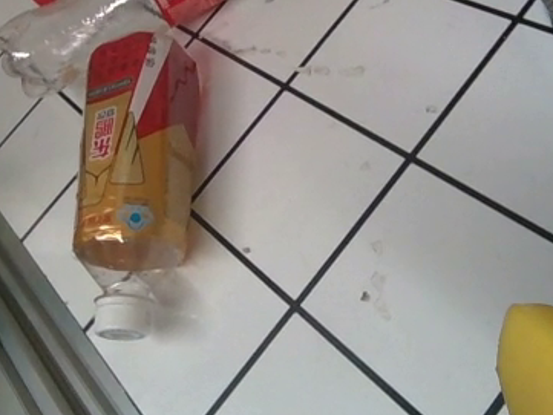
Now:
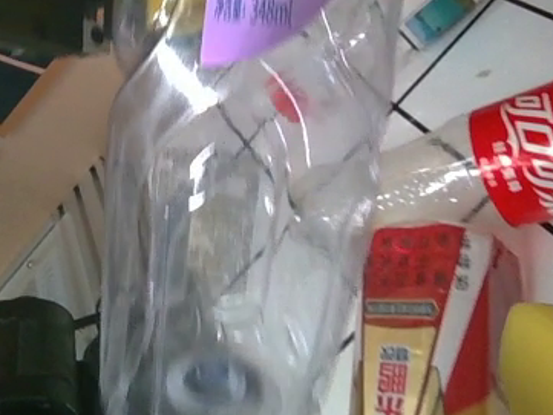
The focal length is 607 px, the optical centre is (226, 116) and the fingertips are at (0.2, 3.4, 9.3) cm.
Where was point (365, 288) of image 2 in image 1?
[87, 85]
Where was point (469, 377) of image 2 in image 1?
[154, 115]
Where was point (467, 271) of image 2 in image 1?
[154, 56]
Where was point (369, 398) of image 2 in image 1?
[89, 145]
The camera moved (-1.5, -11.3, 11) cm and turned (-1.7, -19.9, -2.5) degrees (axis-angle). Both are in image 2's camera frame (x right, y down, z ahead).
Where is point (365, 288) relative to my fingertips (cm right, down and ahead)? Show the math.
In image 1: (87, 85)
Lens distortion: small
Corrected for the turn = (87, 85) rotated by (1.7, 19.9, 2.5) degrees = (302, 66)
Disparity in y = 66 - 288 = -222 px
Pixels from centre = 66 - 116 = -50 px
Depth = (focal length * move down - pixels from centre * move ahead) / disparity = (607 * (-11.3) - (-50) * 11) / (-222) = (-6859.1 - (-550)) / (-222) = -6309.1 / (-222) = 28.4 cm
Right of the camera = (x - centre x) * depth / focal length = (365 - 226) * 28.4 / 607 = 6.5 cm
Down from the camera = (y - centre y) * depth / focal length = (288 - 116) * 28.4 / 607 = 8.0 cm
From the fingertips = (right, down, depth) - fingertips = (6.5, 8.0, 28.4) - (0.2, 3.4, 9.3) = (6.3, 4.6, 19.1) cm
Between the fingers? no
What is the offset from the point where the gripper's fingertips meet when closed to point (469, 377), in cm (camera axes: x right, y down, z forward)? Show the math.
In image 1: (154, 115)
Lens distortion: small
Corrected for the turn = (154, 115) rotated by (1.7, 19.9, 2.5) degrees = (368, 98)
Disparity in y = 98 - 377 = -279 px
Pixels from centre = 98 - 116 = -18 px
Depth = (focal length * move down - pixels from centre * move ahead) / disparity = (607 * (-11.3) - (-18) * 11) / (-279) = (-6859.1 - (-198)) / (-279) = -6661.1 / (-279) = 23.9 cm
Right of the camera ≈ 9.7 cm
Down from the camera ≈ 10.4 cm
From the fingertips = (right, down, depth) - fingertips = (9.7, 10.4, 23.9) - (0.2, 3.4, 9.3) = (9.5, 7.0, 14.6) cm
Between the fingers? no
